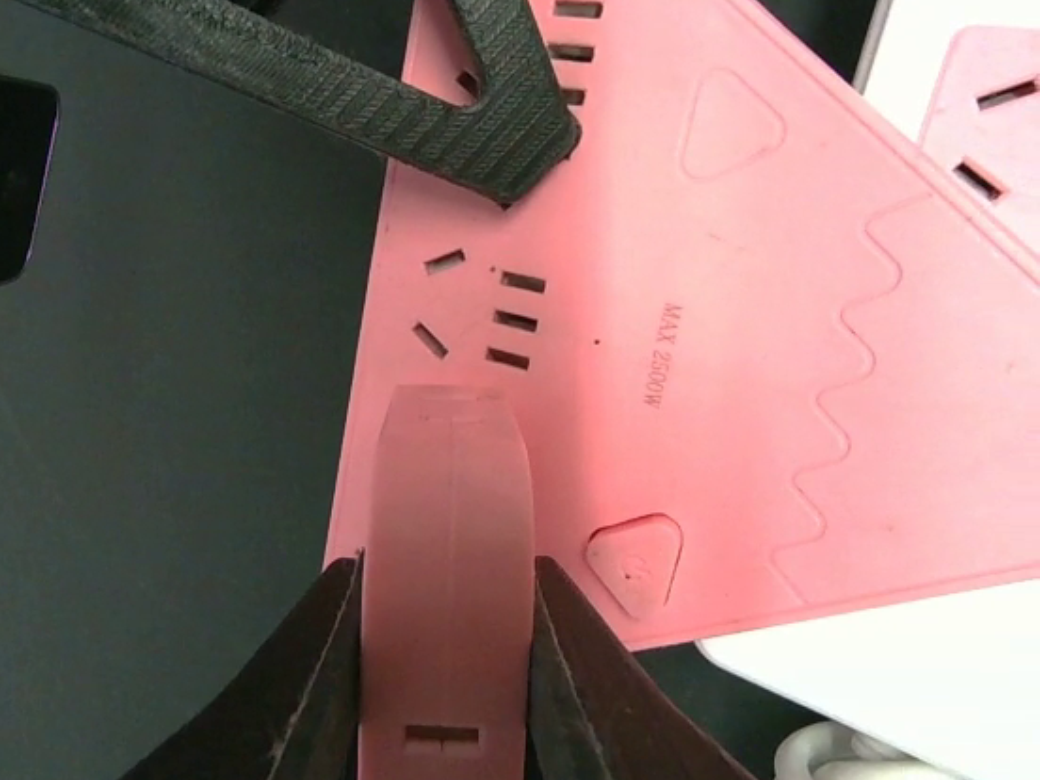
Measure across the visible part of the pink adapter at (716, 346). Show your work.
Physical size ≈ 9.2 cm
Edges: (669, 641), (770, 18)
Apparent size = √((770 − 669)² + (641 − 18)²) = 631 px
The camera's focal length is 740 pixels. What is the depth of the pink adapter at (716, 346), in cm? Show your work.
Depth = focal length × physical size / apparent size = 740 × 9.2 / 631 = 10.8 cm
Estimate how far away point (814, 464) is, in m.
0.101
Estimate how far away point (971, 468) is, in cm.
10.1
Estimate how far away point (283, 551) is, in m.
0.228
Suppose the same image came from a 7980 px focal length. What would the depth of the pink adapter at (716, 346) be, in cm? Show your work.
Depth = focal length × physical size / apparent size = 7980 × 9.2 / 631 = 116.3 cm
